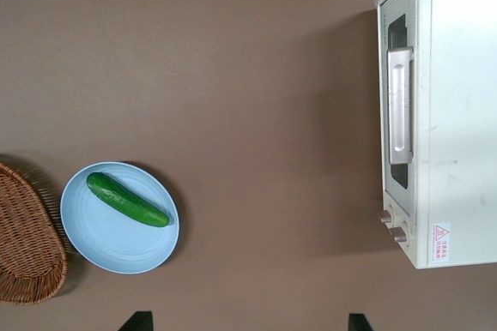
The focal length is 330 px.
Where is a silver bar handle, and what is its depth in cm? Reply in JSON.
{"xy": [400, 57], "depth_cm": 37.0}
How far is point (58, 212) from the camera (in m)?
0.635
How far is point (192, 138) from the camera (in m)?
0.590
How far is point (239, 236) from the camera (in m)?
0.647
